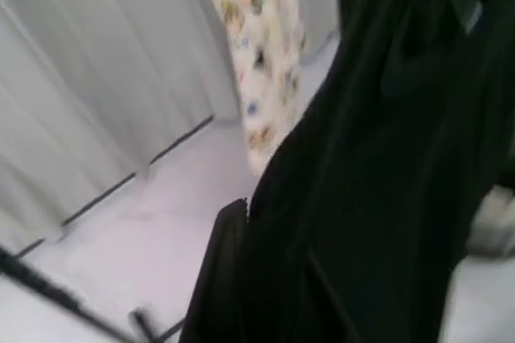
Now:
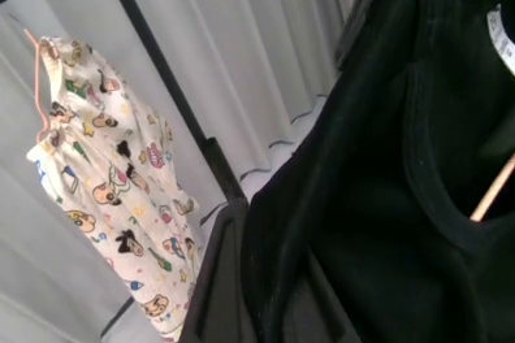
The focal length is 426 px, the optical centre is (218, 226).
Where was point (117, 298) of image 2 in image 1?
[173, 131]
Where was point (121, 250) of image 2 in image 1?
[256, 63]
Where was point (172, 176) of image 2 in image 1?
[299, 3]
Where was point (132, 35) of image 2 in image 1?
out of view
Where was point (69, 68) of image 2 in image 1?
out of view
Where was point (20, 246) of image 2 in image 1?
[93, 48]
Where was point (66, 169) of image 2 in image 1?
out of view
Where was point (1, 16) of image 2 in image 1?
out of view
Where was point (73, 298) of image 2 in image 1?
[132, 119]
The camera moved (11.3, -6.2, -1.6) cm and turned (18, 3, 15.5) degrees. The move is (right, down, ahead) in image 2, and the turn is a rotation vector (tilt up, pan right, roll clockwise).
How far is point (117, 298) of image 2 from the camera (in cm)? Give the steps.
Same point in image 1: (173, 131)
Lens distortion: small
Corrected for the turn = (173, 131) rotated by (-18, -3, -15.5) degrees = (146, 283)
Disparity in x = 146 - 117 = 29 px
Pixels from centre = 146 - 218 = -72 px
Depth = (focal length * move right - pixels from centre * move ahead) / disparity = (426 * 11.3 - (-72) * (-1.6)) / 29 = (4813.8 - 115.2) / 29 = 4698.6 / 29 = 162.0 cm
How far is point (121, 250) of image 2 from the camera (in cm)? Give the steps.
Same point in image 1: (256, 63)
Lens distortion: small
Corrected for the turn = (256, 63) rotated by (-18, -3, -15.5) degrees = (207, 202)
Disparity in x = 207 - 121 = 86 px
Pixels from centre = 207 - 218 = -11 px
Depth = (focal length * move right - pixels from centre * move ahead) / disparity = (426 * 11.3 - (-11) * (-1.6)) / 86 = (4813.8 - 17.6) / 86 = 4796.2 / 86 = 55.8 cm
